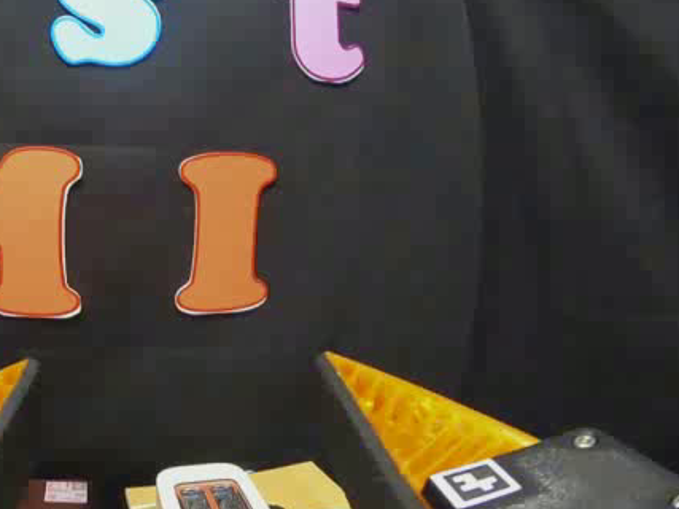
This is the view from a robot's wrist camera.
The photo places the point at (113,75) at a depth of 67.8 cm.
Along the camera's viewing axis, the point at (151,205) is 73.0 cm out.
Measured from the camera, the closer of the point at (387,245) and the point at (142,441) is the point at (142,441).
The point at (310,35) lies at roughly 82.5 cm from the camera.
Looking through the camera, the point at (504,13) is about 92.9 cm away.
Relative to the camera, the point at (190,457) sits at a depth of 81.3 cm.
